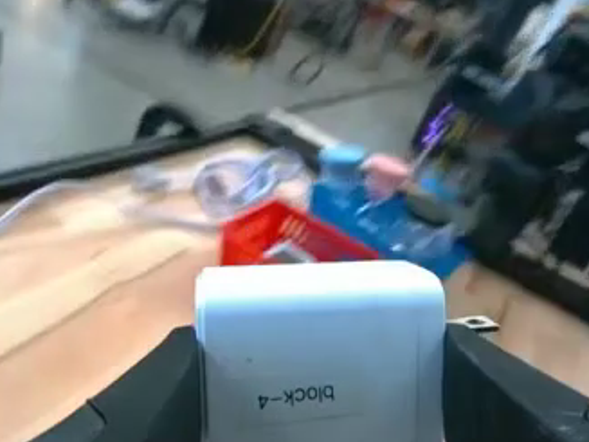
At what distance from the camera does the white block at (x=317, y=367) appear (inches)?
3.8 inches.
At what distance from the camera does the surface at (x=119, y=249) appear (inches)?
18.9 inches.
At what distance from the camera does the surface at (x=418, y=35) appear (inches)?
191.3 inches.
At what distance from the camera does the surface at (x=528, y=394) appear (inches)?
3.0 inches.
